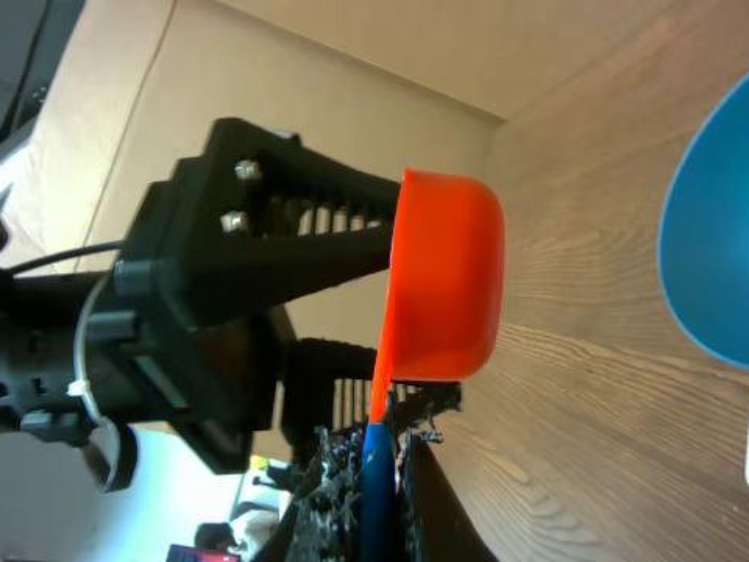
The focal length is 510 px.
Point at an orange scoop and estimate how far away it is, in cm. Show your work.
Position in the image: (447, 259)
Endpoints: (431, 380), (460, 177)
Span in the image = sqrt((460 - 431)^2 + (380 - 177)^2) = 205 px
Physical span: about 4.8 cm
Depth = focal length * physical span / span in the image = 510 * 4.8 / 205 = 11.9 cm
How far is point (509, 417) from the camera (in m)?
0.628
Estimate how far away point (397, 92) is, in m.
0.943
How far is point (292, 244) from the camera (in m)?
0.123
